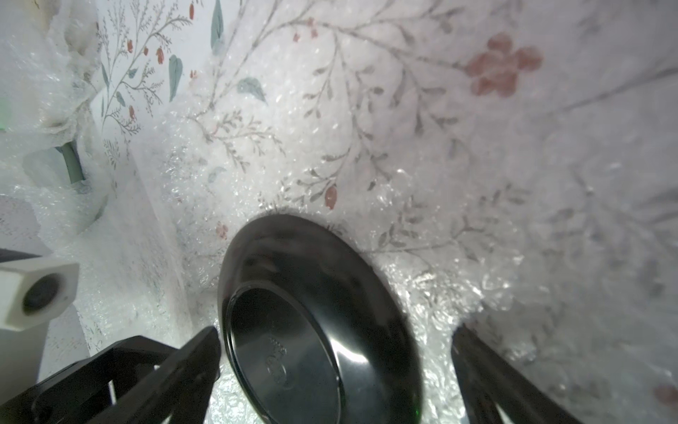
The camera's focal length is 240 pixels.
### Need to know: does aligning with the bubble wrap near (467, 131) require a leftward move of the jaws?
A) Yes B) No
B)

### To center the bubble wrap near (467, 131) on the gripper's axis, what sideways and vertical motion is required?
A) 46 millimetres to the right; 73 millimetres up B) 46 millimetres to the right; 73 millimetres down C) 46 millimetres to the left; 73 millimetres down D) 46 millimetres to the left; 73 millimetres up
A)

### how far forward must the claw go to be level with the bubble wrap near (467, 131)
26 millimetres

